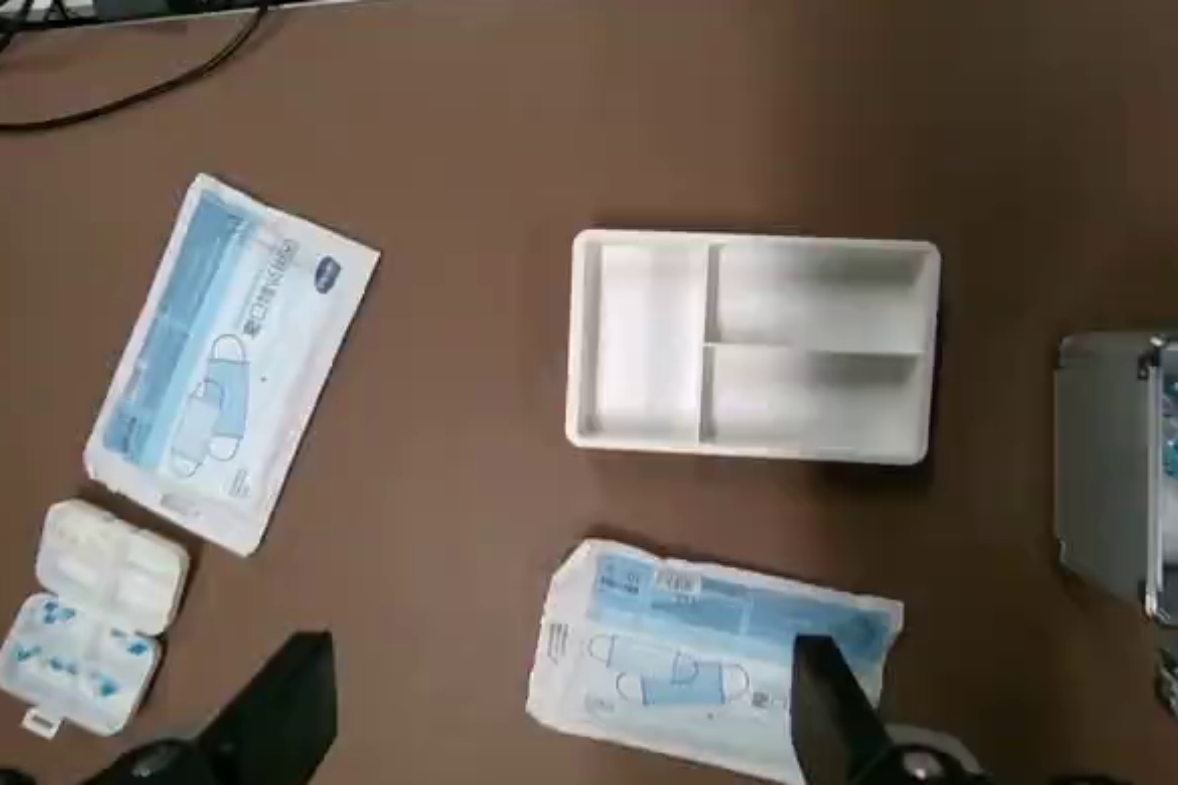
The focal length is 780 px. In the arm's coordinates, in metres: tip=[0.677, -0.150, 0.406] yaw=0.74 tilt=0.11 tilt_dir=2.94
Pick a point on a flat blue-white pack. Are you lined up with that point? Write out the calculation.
Flat blue-white pack: at (711, 637)
Going straight down, the gripper lands at: (643, 450)
Offset right in the picture ≈ 0.046 m
Offset up in the picture ≈ -0.131 m
Picture right, in the arm's axes = (cos(yaw), sin(yaw)) = (cos(0.74), sin(0.74)) = (0.738, 0.674)
Picture up, in the arm's axes = (-sin(yaw), cos(yaw)) = (-0.674, 0.738)
Move = offset right × picture right + offset up × picture up = 0.046 × (0.738, 0.674) + (-0.131) × (-0.674, 0.738) = (0.122, -0.066) m
Target = tip + move = (0.677, -0.150) + (0.122, -0.066) = (0.799, -0.216) m
Length of the move = √(0.122² + (-0.066)²) = 0.139 m
Lined up (within 0.02 m)? 0.139 ≥ 0.02, so no
